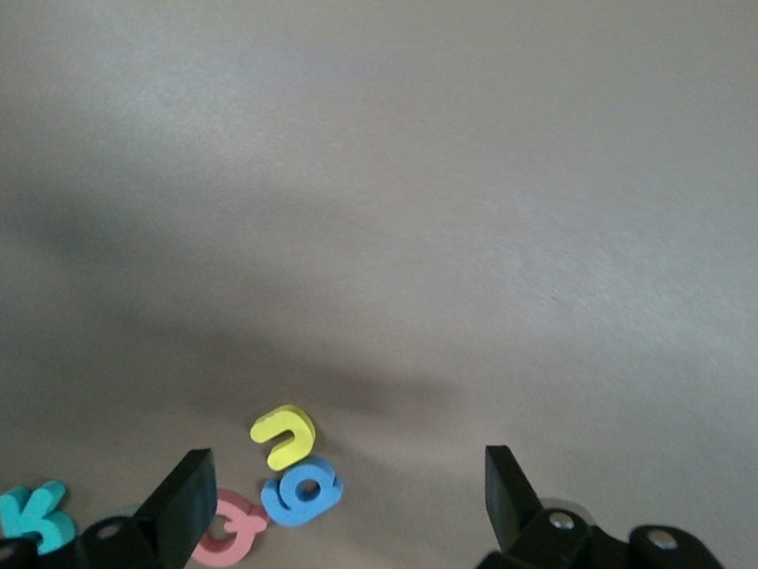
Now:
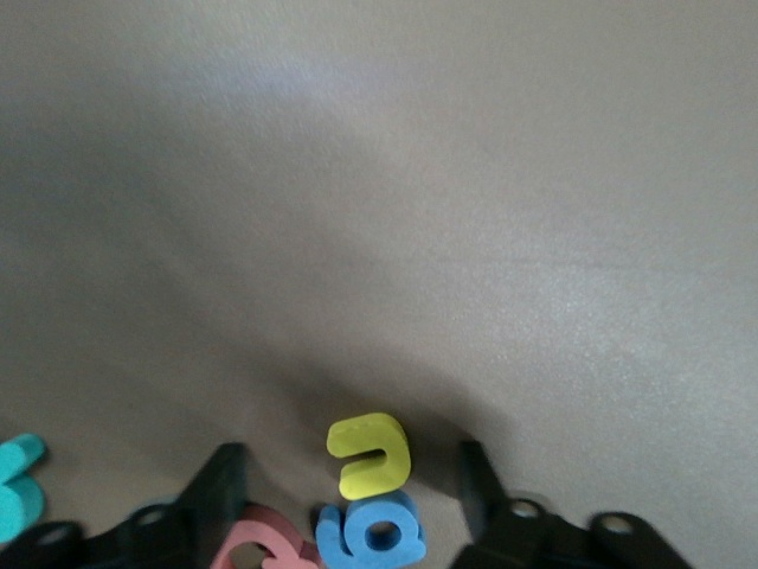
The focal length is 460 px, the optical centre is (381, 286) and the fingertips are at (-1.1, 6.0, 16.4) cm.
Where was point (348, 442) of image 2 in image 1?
[265, 430]
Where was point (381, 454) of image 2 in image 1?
[291, 433]
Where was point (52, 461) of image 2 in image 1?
[73, 496]
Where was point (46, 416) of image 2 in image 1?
[61, 465]
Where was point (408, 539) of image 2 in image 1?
[325, 489]
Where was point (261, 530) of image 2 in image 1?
[219, 504]
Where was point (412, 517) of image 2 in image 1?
[325, 472]
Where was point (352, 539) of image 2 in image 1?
[287, 498]
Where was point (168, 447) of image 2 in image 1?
[149, 465]
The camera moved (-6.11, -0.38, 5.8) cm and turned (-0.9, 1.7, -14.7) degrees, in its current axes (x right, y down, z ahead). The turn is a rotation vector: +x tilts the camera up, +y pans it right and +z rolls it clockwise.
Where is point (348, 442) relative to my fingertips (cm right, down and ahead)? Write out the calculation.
Same point in image 1: (265, 430)
Lens distortion: small
Without the rotation = (265, 430) rotated by (0.9, -1.7, 14.7) degrees = (219, 387)
Shift in x = 219 - 348 = -129 px
Pixels from centre = 219 - 381 = -162 px
Depth = (focal length * move right - pixels from centre * move ahead) / shift = (460 * (-6.11) - (-162) * 5.8) / (-129) = (-2810.6 - (-939.6)) / (-129) = -1871 / (-129) = 14.5 cm
Right of the camera = (x - centre x) * depth / focal length = (348 - 381) * 14.5 / 460 = -1.0 cm
Down from the camera = (y - centre y) * depth / focal length = (442 - 286) * 14.5 / 460 = 4.9 cm
Offset = (right, down, depth) - fingertips = (-1.0, 4.9, 14.5) - (-1.1, 6.0, 16.4) = (0.1, -1.1, -1.9) cm
Would closing now pinch that exact spot? maybe
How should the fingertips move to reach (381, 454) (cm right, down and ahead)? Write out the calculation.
Same point in image 1: (291, 433)
Lens distortion: small
Without the rotation = (291, 433) rotated by (0.9, -1.7, 14.7) degrees = (244, 397)
Shift in x = 244 - 381 = -137 px
Pixels from centre = 244 - 381 = -137 px
Depth = (focal length * move right - pixels from centre * move ahead) / shift = (460 * (-6.11) - (-137) * 5.8) / (-137) = (-2810.6 - (-794.6)) / (-137) = -2016 / (-137) = 14.7 cm
Right of the camera = (x - centre x) * depth / focal length = (381 - 381) * 14.7 / 460 = 0.0 cm
Down from the camera = (y - centre y) * depth / focal length = (454 - 286) * 14.7 / 460 = 5.4 cm
Offset = (right, down, depth) - fingertips = (0.0, 5.4, 14.7) - (-1.1, 6.0, 16.4) = (1.1, -0.6, -1.7) cm
Would closing now pinch that exact spot? yes
